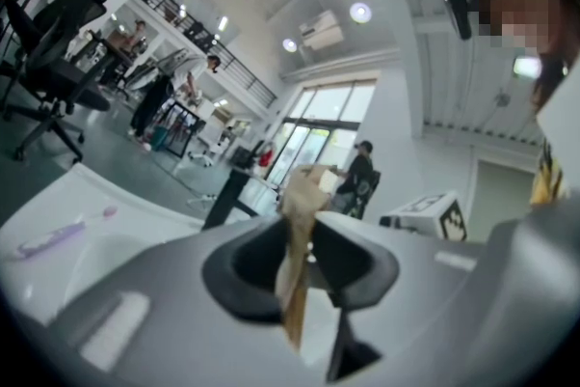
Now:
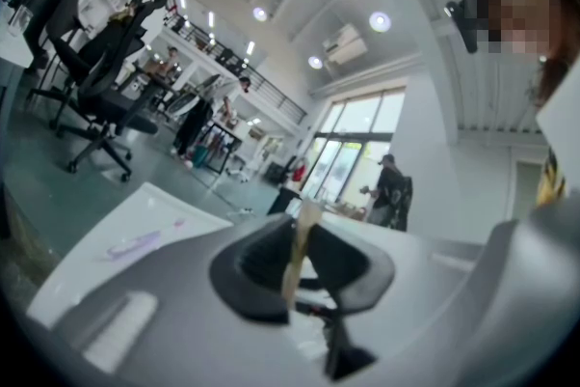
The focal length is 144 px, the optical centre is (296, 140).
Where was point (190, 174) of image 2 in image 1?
[149, 158]
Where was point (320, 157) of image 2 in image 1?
[288, 143]
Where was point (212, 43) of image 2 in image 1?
[182, 16]
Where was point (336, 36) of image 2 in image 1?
[314, 21]
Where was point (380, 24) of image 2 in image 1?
[360, 15]
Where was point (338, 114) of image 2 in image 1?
[308, 100]
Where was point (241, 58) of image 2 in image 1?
[211, 33]
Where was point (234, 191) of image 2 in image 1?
[197, 176]
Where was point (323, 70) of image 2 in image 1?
[296, 55]
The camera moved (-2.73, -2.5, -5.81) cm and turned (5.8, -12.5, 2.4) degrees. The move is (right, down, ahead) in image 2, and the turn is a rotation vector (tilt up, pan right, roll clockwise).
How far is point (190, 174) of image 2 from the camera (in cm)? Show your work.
In image 1: (149, 158)
Lens distortion: too large to triangulate
Estimated depth ≈ 160.2 cm
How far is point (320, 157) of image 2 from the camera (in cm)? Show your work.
In image 1: (288, 143)
Lens distortion: small
With the camera's turn undone = (288, 143) rotated by (-5.8, 12.5, -2.4) degrees = (320, 158)
Disparity in y = 158 - 157 = 1 px, too small to triangulate
Estimated depth ≈ 490.0 cm
